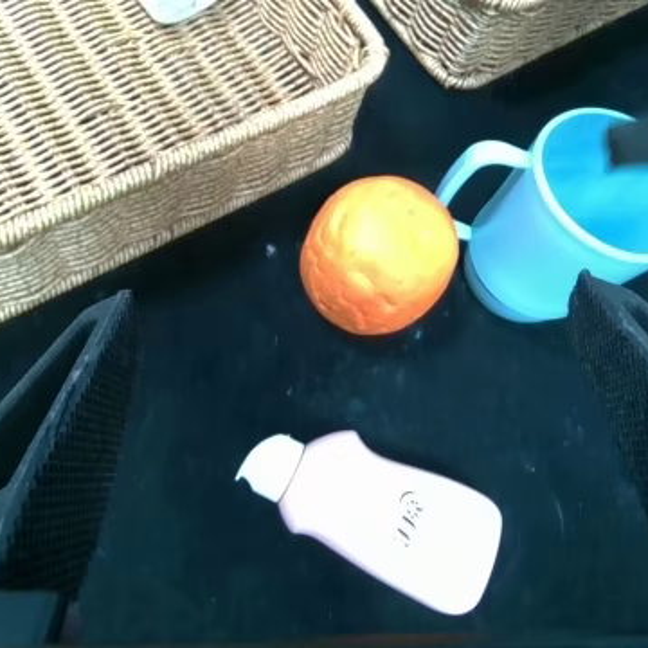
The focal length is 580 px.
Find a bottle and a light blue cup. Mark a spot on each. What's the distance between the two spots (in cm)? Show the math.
Bottle: pixel (400, 519), depth: about 24.7 cm
Light blue cup: pixel (537, 225), depth: about 25.2 cm
Gap in the image plane: about 13.9 cm
Depth gap = 25.2 - 24.7 = 0.5 cm
Straight-line distance = sqrt(gap in the image plane^2 + depth gap^2) = sqrt(13.9^2 + 0.5^2) = 13.9 cm
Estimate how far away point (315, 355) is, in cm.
29.8
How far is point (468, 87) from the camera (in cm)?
38.2
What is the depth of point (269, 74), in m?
0.35
